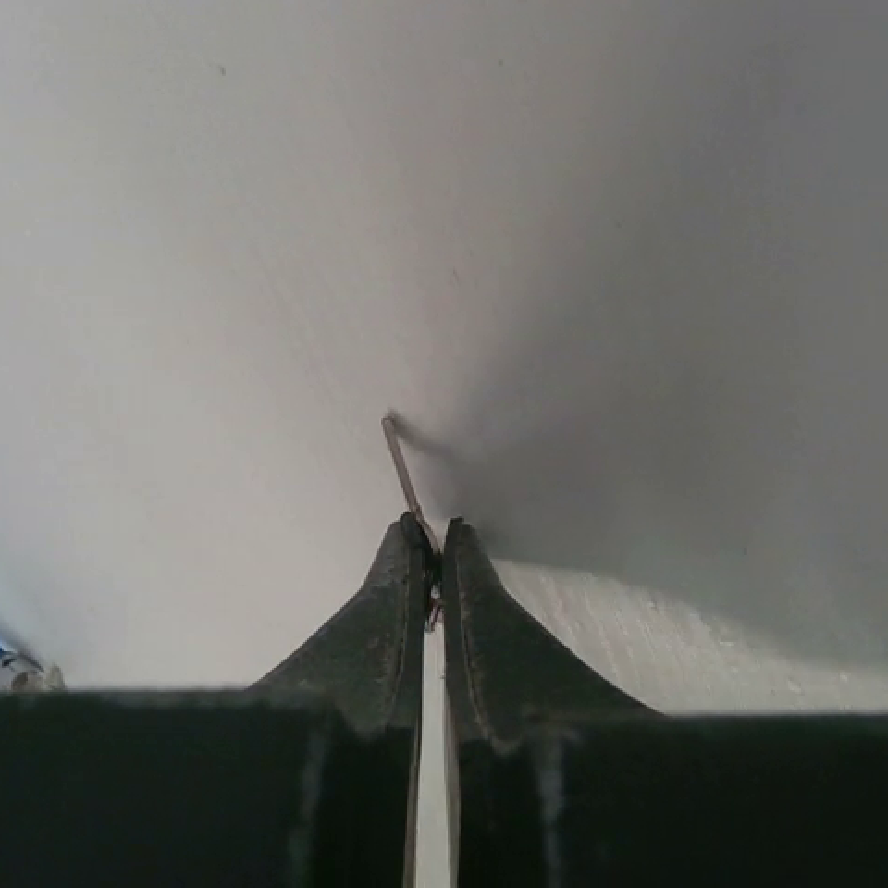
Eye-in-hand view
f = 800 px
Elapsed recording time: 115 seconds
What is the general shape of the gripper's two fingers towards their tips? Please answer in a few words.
Tapered to narrow points
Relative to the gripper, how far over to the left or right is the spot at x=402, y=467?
left by 7 mm
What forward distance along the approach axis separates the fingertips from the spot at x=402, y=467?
13 mm
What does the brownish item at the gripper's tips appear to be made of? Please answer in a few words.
Apparently metal
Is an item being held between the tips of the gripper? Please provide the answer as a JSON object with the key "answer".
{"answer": "yes"}
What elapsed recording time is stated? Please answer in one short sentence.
The stated elapsed recording time is 115 seconds.
